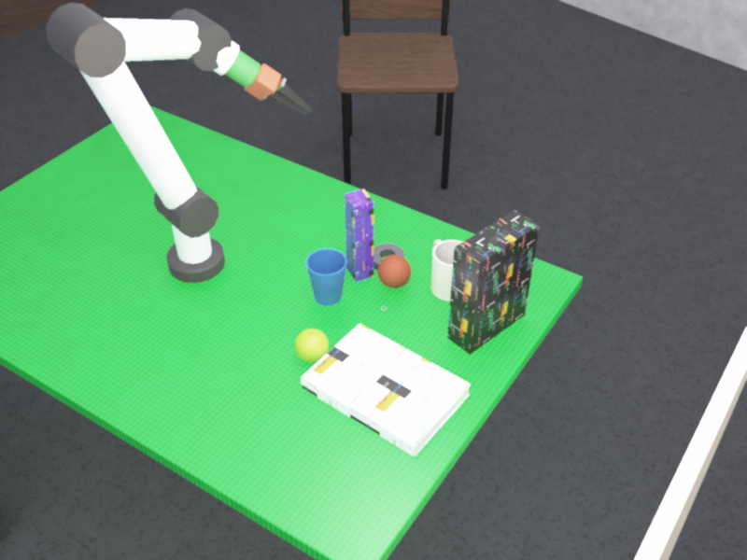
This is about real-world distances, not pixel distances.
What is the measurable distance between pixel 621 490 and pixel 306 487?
1.31m

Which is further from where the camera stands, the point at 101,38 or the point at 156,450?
the point at 156,450

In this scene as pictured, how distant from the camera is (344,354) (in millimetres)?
1562

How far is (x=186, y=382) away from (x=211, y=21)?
0.66m

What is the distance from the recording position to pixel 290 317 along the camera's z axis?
5.478 ft

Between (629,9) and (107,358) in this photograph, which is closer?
(107,358)

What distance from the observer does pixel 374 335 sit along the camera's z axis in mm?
1597

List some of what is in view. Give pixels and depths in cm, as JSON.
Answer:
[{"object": "cup", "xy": [327, 284], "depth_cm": 164.2}, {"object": "book", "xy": [386, 388], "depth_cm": 150.3}]

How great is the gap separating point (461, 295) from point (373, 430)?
28.1 centimetres

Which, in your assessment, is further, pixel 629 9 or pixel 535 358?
pixel 629 9

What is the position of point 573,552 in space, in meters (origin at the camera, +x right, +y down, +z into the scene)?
(0.520, 0.707, 2.265)

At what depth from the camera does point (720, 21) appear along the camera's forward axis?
4.09m

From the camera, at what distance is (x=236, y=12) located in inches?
180.21

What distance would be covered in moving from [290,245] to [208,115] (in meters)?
2.18

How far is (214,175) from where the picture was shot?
6.602 ft

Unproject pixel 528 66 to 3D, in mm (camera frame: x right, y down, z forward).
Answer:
(739, -1014, 4148)

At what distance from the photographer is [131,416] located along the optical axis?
149.3cm

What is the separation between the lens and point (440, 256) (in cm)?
171.2
